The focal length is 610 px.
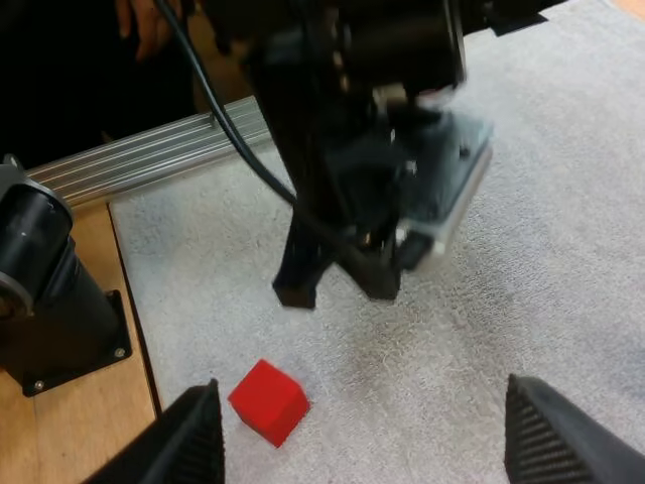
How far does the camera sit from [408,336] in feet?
1.638

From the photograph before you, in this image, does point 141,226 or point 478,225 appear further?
point 141,226

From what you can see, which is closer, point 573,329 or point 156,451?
point 156,451

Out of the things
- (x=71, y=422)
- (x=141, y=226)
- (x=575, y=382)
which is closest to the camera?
(x=575, y=382)

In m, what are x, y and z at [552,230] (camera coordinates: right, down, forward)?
(0.199, -0.019, 0.552)

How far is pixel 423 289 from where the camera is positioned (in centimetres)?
52.7

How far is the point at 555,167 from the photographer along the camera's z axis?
604 millimetres

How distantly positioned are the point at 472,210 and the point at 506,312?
0.119 meters

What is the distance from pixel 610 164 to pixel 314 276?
41.0 cm

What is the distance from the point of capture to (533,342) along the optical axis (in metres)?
0.481

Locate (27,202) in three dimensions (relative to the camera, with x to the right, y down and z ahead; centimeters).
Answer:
(-19.9, -3.2, 40.8)

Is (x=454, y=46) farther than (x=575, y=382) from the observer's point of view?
No

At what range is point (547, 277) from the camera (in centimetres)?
52.0

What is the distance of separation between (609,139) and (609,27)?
213mm

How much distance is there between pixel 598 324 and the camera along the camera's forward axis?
48.5 cm

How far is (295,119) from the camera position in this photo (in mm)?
290

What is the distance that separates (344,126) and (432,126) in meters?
0.043

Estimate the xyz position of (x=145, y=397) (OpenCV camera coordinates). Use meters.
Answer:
(-0.147, 0.117, 0.493)

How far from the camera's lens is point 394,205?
327 millimetres

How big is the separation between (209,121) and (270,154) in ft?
0.287

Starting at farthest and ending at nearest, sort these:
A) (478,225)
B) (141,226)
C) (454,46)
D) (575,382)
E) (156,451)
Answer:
(141,226)
(478,225)
(575,382)
(454,46)
(156,451)

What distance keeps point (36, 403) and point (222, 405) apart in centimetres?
15.7

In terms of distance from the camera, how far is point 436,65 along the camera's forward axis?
26.8cm
